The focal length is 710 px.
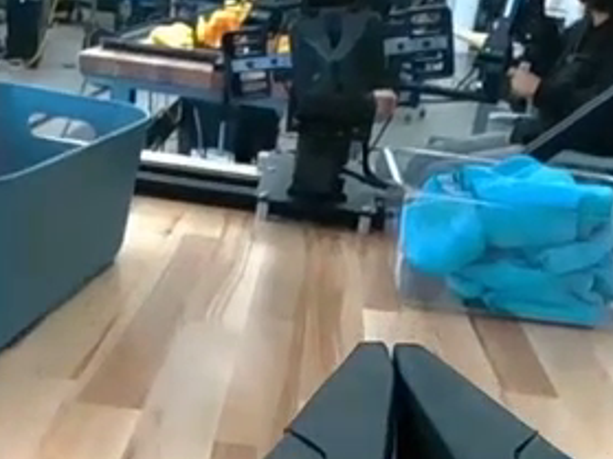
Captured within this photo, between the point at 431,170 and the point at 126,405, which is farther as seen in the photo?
the point at 431,170

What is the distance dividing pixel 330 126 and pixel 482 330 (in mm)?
276

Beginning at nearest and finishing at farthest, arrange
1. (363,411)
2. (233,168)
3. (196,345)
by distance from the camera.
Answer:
(363,411) → (196,345) → (233,168)

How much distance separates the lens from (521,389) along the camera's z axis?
0.48 meters

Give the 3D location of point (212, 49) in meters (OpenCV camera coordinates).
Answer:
(-0.266, -0.508, 2.044)

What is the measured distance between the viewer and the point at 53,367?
438 millimetres

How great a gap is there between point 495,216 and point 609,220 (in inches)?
3.85

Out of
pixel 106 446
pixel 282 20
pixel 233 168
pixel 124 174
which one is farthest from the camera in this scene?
pixel 233 168

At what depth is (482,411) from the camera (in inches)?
3.11

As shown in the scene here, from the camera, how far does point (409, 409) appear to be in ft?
0.28

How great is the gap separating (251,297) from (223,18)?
1.80m

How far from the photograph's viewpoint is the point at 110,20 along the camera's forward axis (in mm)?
5415

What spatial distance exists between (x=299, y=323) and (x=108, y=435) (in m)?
0.19

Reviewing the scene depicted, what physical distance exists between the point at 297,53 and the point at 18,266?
271 mm

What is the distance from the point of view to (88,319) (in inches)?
19.70

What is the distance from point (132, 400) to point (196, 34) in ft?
6.26

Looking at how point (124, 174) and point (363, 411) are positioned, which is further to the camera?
point (124, 174)

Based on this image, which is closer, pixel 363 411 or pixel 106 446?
pixel 363 411

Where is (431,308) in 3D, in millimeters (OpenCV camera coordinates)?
(105, 66, 592)

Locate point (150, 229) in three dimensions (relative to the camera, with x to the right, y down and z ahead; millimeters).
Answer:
(-146, 1, 677)

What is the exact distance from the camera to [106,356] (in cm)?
45.7

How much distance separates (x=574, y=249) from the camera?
0.58 m

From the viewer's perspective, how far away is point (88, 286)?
549 millimetres
